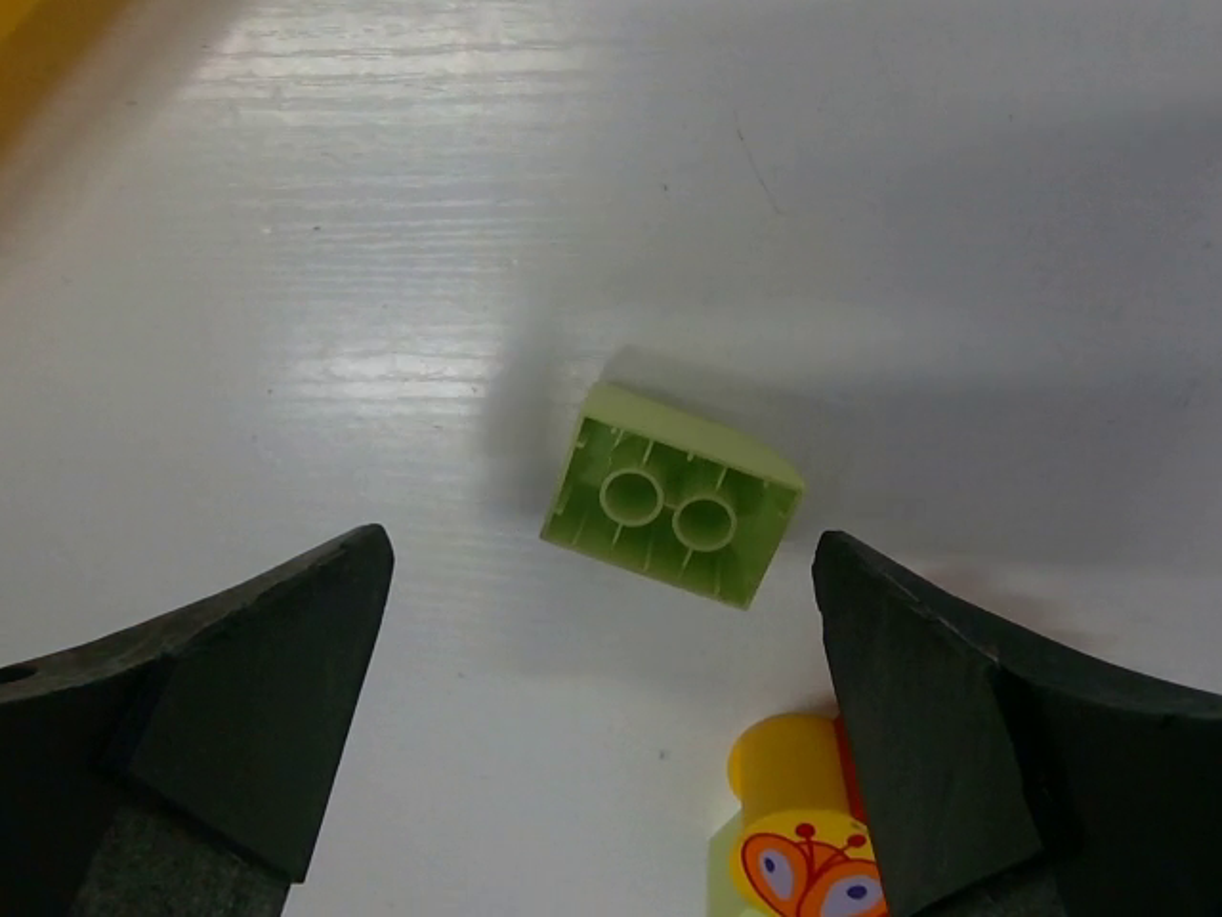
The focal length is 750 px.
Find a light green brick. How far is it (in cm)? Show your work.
Pixel: (673, 499)
Edges: (568, 458), (782, 534)
Size in pixels = sqrt((782 - 568)^2 + (534 - 458)^2) = 227 px
Physical size ≈ 4.7 cm
Depth = focal length * physical size / size in pixels = 750 * 4.7 / 227 = 15.5 cm
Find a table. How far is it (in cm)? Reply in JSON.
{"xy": [602, 736], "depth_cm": 20.5}
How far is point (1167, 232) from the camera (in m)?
0.142
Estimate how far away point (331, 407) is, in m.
0.177
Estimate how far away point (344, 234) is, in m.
0.161
